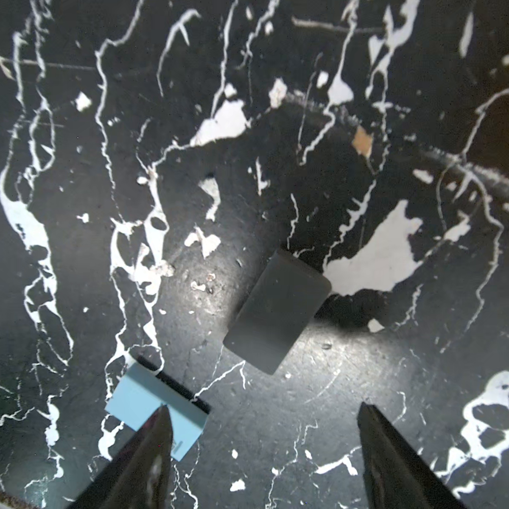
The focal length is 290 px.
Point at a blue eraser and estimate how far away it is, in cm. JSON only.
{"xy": [142, 393], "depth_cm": 13.1}
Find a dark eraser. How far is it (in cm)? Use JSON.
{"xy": [289, 292], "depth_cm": 10.8}
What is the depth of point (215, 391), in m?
0.136
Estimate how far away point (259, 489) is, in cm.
14.9
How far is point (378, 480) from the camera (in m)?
0.082
